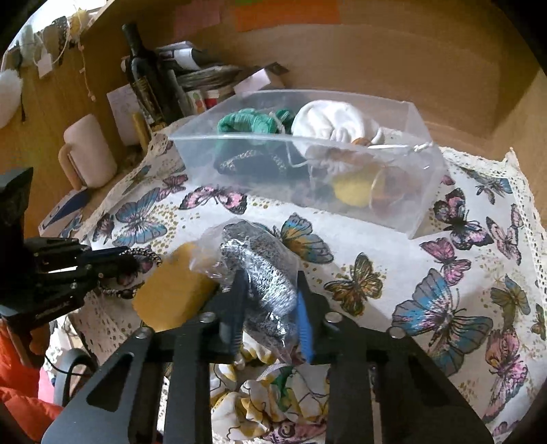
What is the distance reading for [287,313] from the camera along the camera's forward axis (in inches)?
3.97

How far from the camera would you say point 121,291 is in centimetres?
15.0

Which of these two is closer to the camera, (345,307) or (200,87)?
(345,307)

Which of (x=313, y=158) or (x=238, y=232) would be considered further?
(x=313, y=158)

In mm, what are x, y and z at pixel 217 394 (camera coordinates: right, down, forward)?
(-27, 88, 82)

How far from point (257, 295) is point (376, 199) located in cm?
11.6

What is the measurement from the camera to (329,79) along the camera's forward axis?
0.309 meters

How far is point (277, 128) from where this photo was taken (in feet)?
0.623

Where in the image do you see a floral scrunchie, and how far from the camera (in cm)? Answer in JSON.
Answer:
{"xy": [274, 396], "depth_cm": 7.6}

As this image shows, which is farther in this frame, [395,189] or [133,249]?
[133,249]

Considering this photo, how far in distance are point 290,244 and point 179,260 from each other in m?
0.086

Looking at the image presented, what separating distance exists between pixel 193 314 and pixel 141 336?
52 mm

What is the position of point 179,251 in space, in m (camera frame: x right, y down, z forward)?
(-0.062, 0.018, 0.139)

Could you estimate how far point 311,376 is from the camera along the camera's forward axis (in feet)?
0.281

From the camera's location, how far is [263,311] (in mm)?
106

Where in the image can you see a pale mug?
(89, 150)

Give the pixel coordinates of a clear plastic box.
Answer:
(308, 164)

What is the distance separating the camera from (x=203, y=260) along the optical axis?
12.6 cm

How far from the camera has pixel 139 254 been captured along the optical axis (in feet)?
0.577

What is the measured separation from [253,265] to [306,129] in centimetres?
11.9
